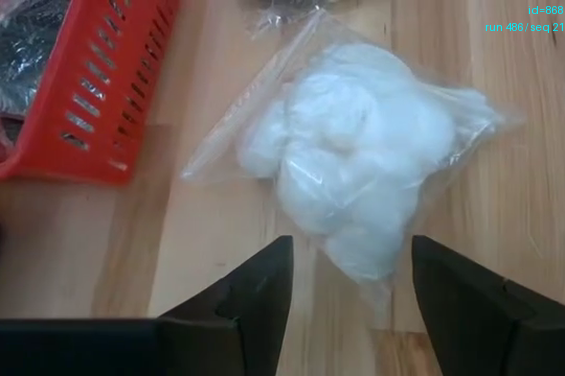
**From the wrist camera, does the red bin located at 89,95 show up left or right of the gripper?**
left

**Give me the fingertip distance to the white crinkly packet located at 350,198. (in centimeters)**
1.7 centimeters

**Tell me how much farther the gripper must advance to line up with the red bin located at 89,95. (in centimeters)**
3.2 centimeters

